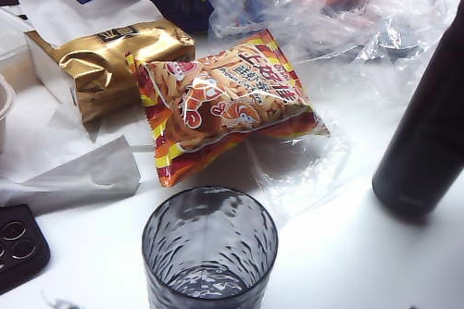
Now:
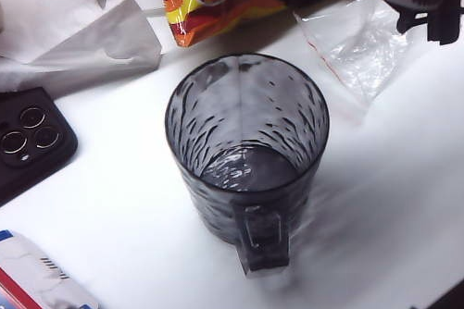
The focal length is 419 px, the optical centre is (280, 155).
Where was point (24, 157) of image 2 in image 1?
out of view
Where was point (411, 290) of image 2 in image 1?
out of view
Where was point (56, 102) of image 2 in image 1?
[37, 218]
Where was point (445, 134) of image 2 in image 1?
[380, 266]
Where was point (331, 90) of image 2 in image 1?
[284, 221]
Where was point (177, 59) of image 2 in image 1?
[154, 187]
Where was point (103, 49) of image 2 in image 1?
[89, 176]
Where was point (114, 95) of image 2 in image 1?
[91, 215]
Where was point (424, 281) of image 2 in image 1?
out of view
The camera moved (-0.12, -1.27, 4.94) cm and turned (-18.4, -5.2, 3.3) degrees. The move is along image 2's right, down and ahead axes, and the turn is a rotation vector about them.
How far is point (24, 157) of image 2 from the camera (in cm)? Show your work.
Same point in image 1: out of view, so can't triangulate
Estimated depth: about 27.2 cm
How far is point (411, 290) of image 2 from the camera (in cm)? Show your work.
Same point in image 1: out of view, so can't triangulate
Estimated depth: about 25.8 cm
